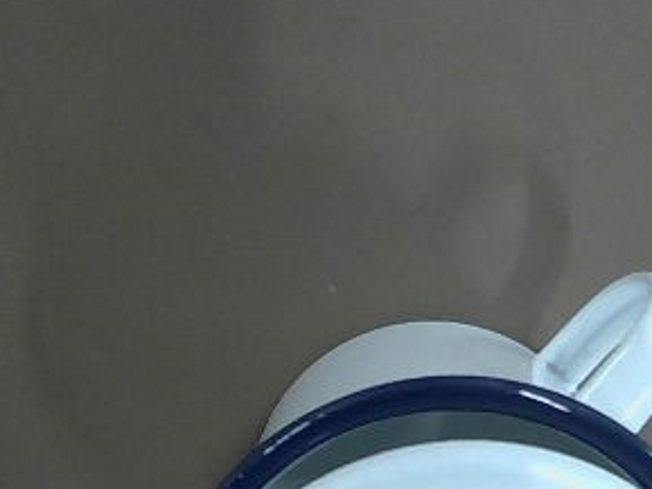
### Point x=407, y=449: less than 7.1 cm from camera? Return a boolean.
false

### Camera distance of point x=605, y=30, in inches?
~10.8 in

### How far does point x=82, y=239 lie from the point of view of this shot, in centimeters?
~28.8 cm

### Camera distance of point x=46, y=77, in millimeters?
~284 mm

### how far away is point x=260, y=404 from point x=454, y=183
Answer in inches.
~3.2 in

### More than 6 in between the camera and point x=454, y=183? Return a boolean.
true

